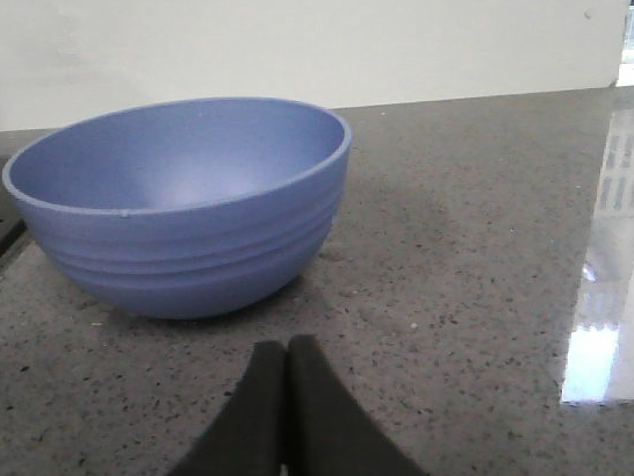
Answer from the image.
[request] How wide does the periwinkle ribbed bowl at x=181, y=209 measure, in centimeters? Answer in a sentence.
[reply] Side to side, the width of the periwinkle ribbed bowl at x=181, y=209 is about 12.0 centimeters.
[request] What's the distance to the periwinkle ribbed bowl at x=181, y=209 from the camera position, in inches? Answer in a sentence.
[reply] The periwinkle ribbed bowl at x=181, y=209 sits 7.4 inches from the camera.
